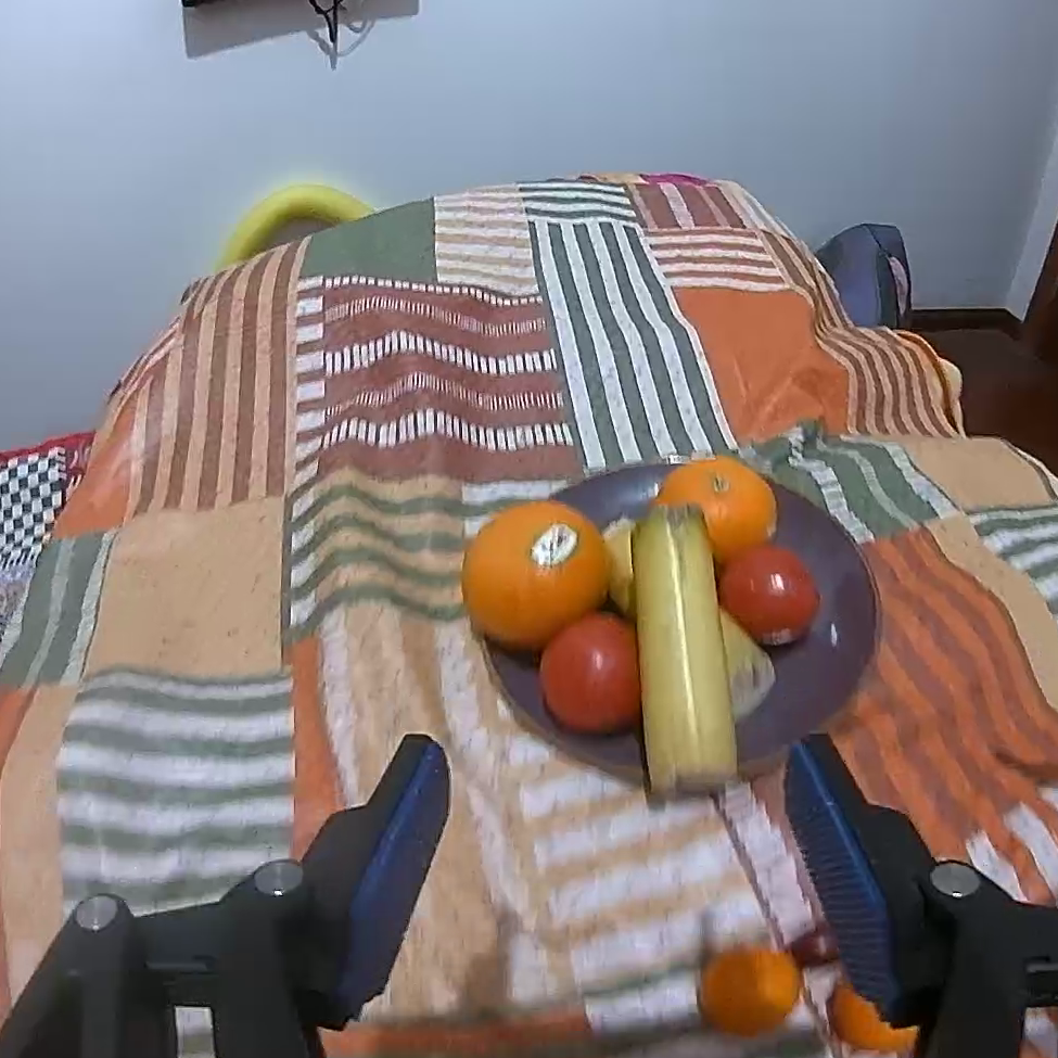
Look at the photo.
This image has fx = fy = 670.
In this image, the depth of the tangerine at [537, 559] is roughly 27 centimeters.
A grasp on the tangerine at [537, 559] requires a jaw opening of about 7 centimeters.
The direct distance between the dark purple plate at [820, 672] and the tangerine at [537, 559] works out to 14 centimeters.
